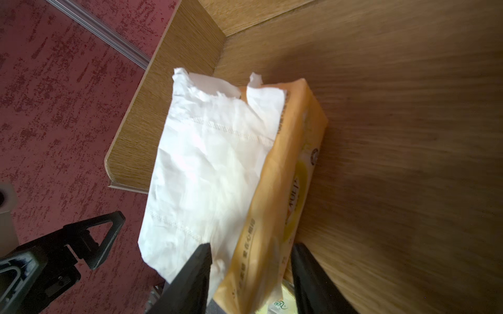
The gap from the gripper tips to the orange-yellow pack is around 1.4 cm.
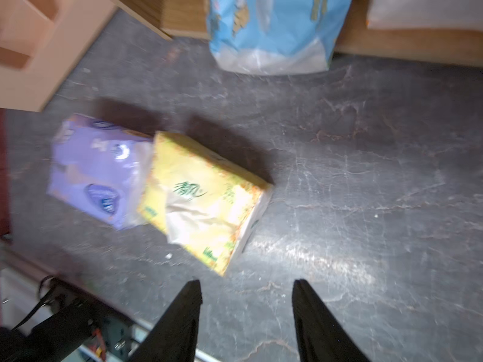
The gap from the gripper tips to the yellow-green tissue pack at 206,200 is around 10.5 cm.
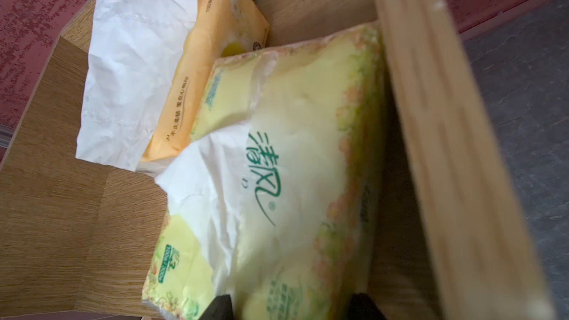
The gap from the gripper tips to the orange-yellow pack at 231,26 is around 15.5 cm.
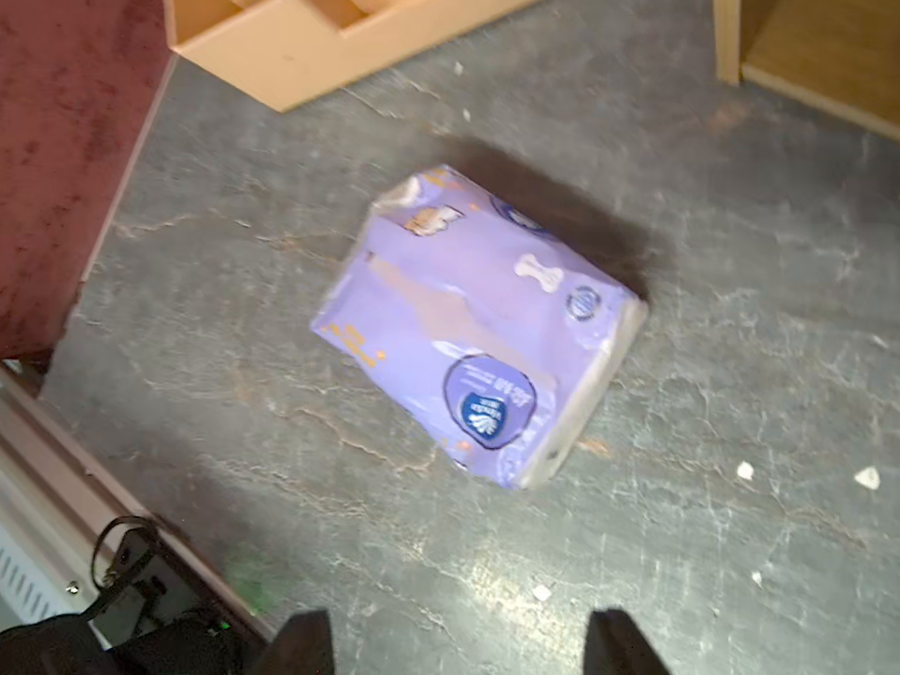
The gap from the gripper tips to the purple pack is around 19.7 cm.
